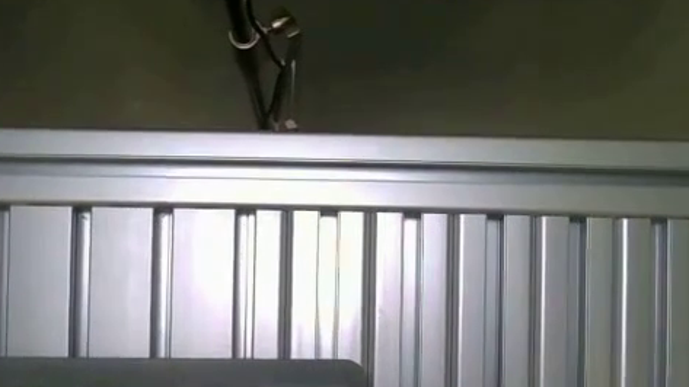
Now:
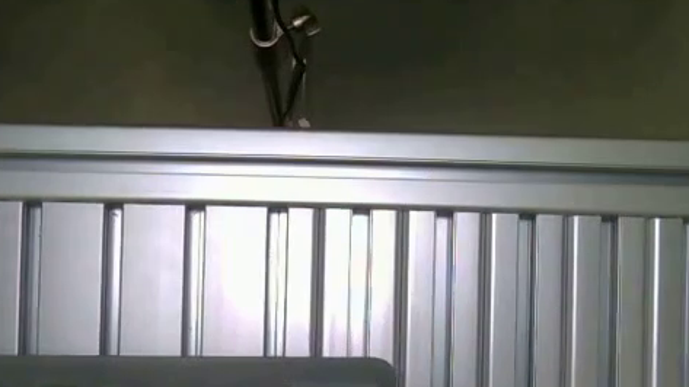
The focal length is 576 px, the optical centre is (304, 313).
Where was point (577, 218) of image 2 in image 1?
[545, 219]
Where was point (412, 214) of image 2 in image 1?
[380, 216]
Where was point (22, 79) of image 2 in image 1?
[12, 81]
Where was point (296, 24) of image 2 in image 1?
[275, 25]
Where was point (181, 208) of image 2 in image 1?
[149, 211]
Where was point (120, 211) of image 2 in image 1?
[88, 214]
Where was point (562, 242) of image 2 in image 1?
[531, 242]
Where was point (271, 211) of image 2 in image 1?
[239, 213]
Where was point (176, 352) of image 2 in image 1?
[145, 354]
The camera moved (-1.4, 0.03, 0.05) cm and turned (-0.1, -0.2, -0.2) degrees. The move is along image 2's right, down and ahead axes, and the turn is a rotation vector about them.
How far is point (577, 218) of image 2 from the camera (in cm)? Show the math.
Same point in image 1: (545, 219)
Lens distortion: small
Without the rotation = (545, 219) rotated by (0.1, 0.2, 0.2) degrees = (548, 219)
Parallax in x = 548 - 577 = -29 px
Pixels from centre = 548 - 304 = 244 px
Depth = (focal length * move right - pixels from centre * move ahead) / parallax = (576 * (-1.4) - 244 * 0.05) / (-29) = (-806.4 - 12.2) / (-29) = -818.6 / (-29) = 28.2 cm
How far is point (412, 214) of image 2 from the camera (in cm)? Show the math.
Same point in image 1: (380, 216)
Lens distortion: small
Without the rotation = (380, 216) rotated by (0.1, 0.2, 0.2) degrees = (382, 215)
Parallax in x = 382 - 412 = -30 px
Pixels from centre = 382 - 304 = 78 px
Depth = (focal length * move right - pixels from centre * move ahead) / parallax = (576 * (-1.4) - 78 * 0.05) / (-30) = (-806.4 - 3.9) / (-30) = -810.3 / (-30) = 27.0 cm
